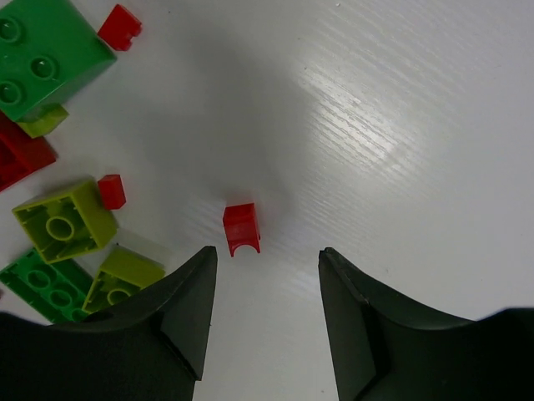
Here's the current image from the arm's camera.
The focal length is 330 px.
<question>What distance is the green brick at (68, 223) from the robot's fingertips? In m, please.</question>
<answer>0.103</answer>
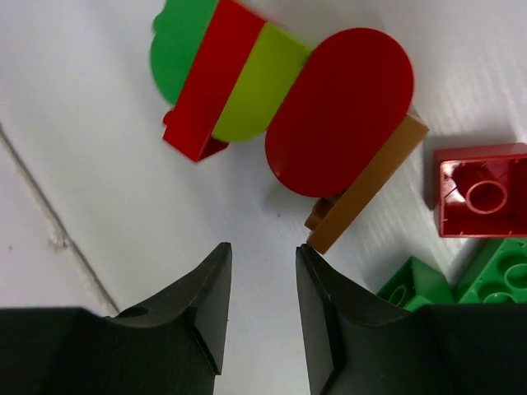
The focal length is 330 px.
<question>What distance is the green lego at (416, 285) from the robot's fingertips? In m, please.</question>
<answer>0.068</answer>
